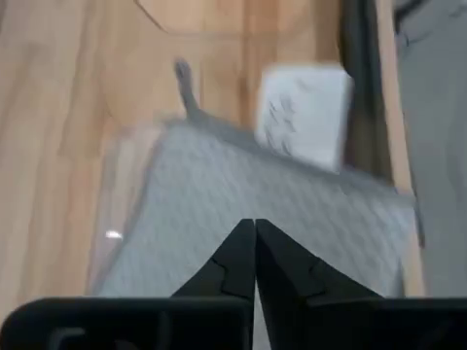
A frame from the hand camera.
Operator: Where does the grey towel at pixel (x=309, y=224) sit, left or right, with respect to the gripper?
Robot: right
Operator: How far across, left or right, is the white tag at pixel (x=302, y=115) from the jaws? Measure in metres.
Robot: right by 0.020
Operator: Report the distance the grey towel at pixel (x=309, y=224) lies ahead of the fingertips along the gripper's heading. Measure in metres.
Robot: 0.017
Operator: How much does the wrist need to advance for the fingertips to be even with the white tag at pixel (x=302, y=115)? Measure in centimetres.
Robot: 3.5
